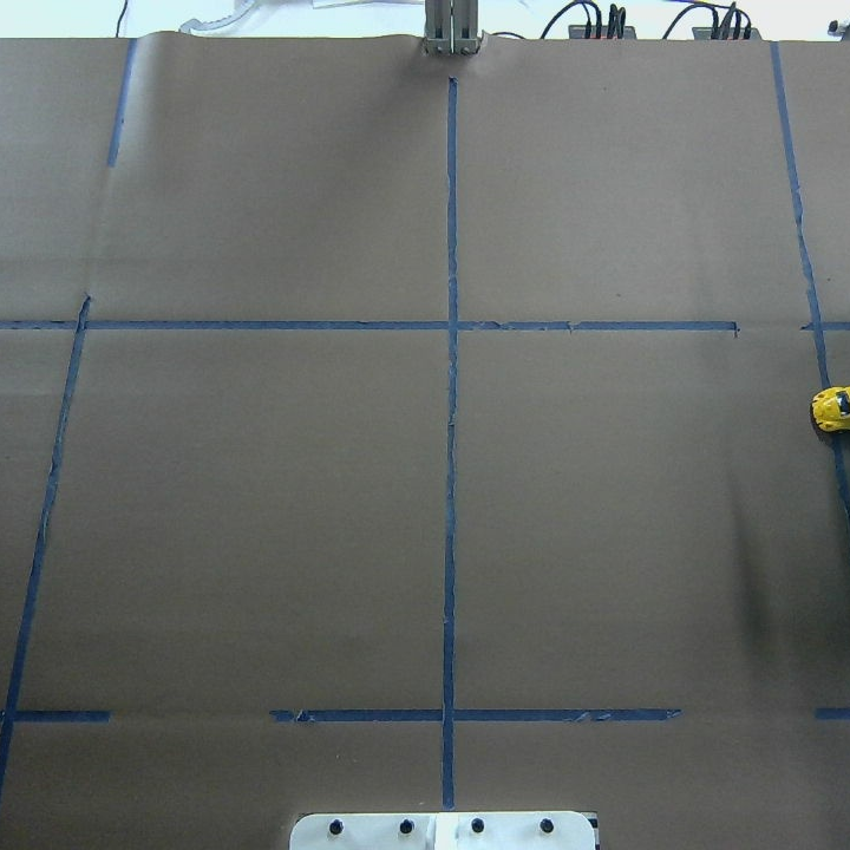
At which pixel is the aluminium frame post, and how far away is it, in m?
(451, 27), 0.993 m
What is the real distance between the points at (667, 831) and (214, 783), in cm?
40.3
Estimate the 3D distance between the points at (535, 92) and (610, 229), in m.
0.214
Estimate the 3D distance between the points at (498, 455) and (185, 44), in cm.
66.1
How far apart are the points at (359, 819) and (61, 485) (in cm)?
43.5
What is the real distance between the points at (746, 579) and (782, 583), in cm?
3.4
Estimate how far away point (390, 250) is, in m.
0.932
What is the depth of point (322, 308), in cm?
90.3
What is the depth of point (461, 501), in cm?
82.8
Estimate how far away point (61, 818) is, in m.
0.722
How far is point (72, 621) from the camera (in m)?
0.785
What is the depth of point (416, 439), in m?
0.853
